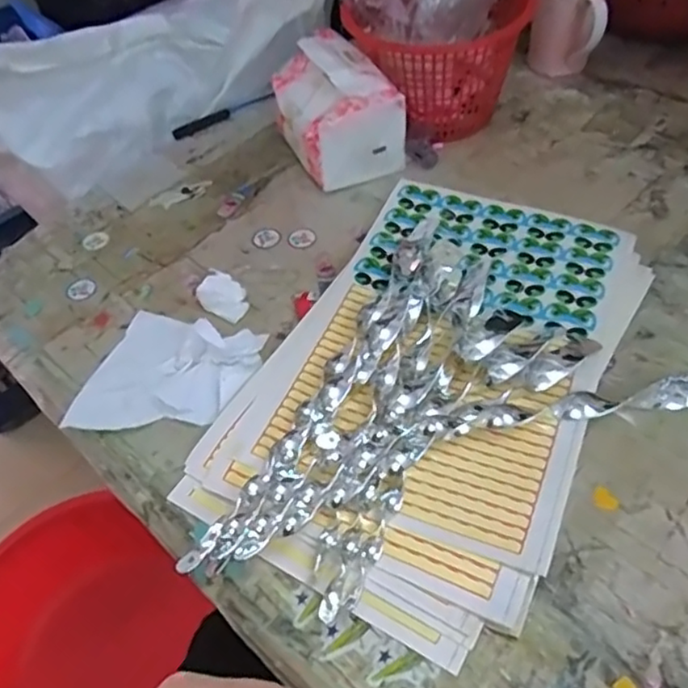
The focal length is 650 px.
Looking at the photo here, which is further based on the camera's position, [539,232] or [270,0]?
[270,0]

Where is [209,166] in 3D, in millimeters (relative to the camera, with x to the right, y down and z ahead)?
(-147, -194, 710)

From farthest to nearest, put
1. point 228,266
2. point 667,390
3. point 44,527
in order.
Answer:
point 44,527 → point 228,266 → point 667,390

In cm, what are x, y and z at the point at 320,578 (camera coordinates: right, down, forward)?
(-1.4, 14.6, 40.6)

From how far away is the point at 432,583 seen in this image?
396mm

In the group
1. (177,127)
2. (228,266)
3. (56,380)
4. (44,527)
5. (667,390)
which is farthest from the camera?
(44,527)

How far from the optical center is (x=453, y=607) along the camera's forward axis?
389mm

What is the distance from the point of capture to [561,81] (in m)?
0.751

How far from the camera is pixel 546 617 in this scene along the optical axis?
0.386m

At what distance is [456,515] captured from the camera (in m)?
0.417

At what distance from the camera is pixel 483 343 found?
0.469m

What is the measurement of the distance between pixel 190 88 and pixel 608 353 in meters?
0.547

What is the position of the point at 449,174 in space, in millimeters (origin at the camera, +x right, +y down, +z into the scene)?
(109, -175, 674)

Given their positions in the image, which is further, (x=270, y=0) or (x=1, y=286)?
(x=270, y=0)

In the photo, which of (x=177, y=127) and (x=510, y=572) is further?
(x=177, y=127)

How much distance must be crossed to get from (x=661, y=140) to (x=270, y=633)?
0.604 meters

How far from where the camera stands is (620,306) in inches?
20.38

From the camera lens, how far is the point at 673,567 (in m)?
0.398

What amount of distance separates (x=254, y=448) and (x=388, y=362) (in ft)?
0.387

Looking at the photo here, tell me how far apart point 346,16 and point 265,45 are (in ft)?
0.389

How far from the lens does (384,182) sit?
67.2 centimetres

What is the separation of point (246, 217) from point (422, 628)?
42.2 cm

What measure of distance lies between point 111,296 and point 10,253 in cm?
13.3
